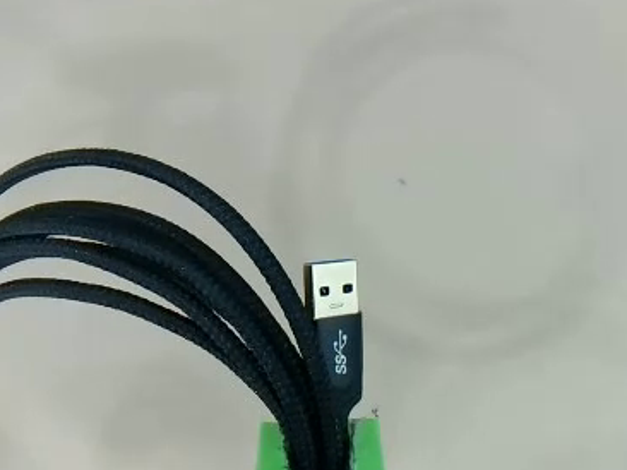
The scene depth at pixel (487, 122) is 25.3 centimeters.
Comparing how far pixel (107, 237) and pixel (119, 180) are from the camera, the nearer is pixel (107, 237).
From the viewpoint of this photo, pixel (244, 366) is 13.3 centimeters away.
